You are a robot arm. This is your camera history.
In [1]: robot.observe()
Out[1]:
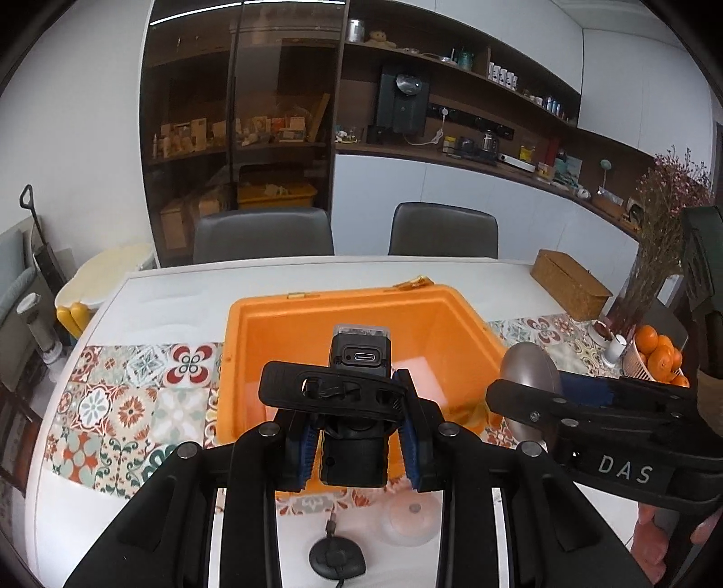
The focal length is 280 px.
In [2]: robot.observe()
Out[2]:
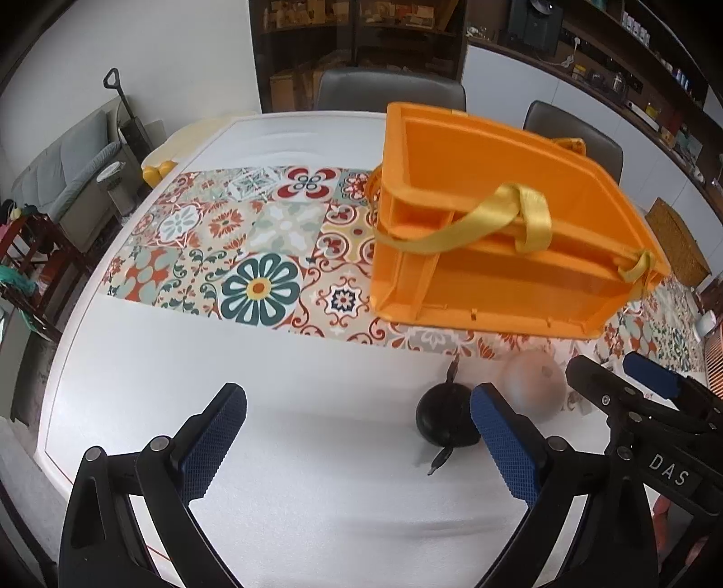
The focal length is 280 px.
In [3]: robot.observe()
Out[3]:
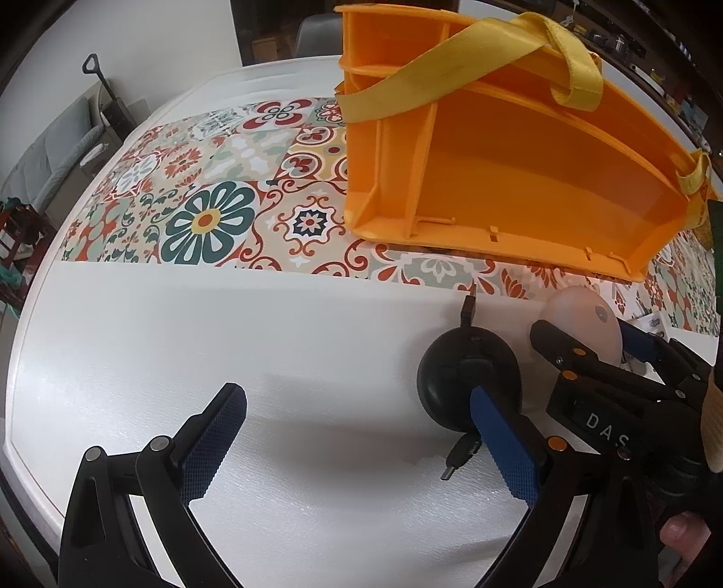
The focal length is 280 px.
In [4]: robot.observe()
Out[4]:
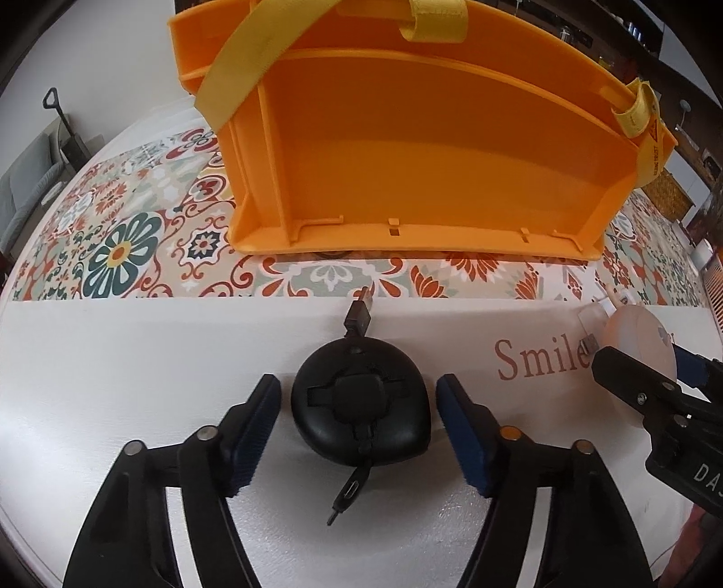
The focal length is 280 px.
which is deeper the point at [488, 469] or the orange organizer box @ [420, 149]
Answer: The orange organizer box @ [420, 149].
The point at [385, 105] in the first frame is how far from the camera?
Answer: 1.140 meters.
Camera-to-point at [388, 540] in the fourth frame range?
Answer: 0.090 meters.
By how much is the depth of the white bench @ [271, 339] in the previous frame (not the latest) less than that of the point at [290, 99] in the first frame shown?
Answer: 0.892 meters.
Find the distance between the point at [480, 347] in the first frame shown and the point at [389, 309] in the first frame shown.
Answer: 0.125 meters.
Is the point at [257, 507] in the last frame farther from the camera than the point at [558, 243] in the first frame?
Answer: No.
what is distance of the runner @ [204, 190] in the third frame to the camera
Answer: 0.217 meters.
